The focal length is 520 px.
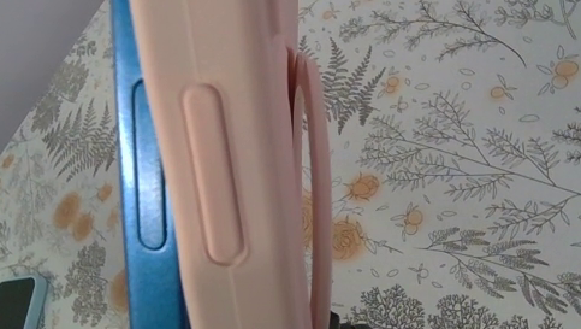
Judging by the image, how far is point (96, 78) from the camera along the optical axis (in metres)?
0.622

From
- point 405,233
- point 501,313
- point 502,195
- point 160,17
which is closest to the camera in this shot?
point 160,17

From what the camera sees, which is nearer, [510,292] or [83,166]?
[510,292]

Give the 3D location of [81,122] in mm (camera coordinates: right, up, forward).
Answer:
(-239, 48, 598)

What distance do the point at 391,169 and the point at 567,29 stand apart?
14.2 centimetres

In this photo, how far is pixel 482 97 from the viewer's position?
0.337 metres

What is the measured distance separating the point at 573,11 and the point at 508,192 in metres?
0.129

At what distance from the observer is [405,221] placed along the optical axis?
33.0 cm

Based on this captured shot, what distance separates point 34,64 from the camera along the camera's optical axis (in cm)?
71.8

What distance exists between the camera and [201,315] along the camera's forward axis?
55mm

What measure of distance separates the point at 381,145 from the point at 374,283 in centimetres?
9.8

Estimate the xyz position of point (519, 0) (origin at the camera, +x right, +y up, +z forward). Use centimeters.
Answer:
(15.8, 11.3, 35.1)

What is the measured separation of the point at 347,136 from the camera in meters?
0.384

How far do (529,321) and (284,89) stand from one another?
26.5cm

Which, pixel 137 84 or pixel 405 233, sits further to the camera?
pixel 405 233

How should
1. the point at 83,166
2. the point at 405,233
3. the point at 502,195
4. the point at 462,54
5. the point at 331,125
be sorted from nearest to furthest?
the point at 502,195, the point at 405,233, the point at 462,54, the point at 331,125, the point at 83,166

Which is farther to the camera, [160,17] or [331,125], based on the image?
[331,125]

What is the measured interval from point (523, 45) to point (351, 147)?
134 millimetres

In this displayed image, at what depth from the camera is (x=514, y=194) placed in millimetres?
299

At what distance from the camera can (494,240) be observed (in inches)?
11.61

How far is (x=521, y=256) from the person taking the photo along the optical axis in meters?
0.283

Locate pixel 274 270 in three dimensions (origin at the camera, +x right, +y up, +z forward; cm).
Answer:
(-0.2, -1.1, 5.4)

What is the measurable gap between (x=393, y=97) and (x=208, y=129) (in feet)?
1.117
